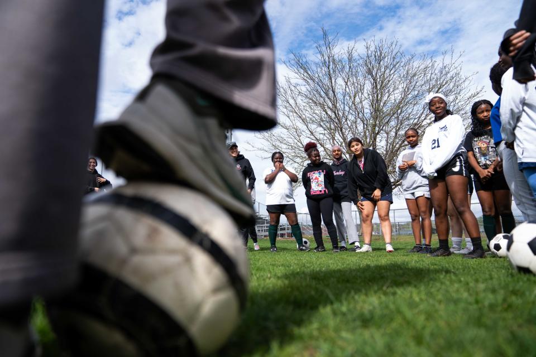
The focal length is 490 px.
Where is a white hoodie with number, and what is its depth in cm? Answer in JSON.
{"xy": [442, 143], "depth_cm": 490.8}
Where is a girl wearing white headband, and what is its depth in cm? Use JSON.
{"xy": [448, 173], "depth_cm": 477.0}
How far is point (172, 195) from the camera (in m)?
2.004
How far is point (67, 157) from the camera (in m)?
1.780
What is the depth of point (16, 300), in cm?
170.8
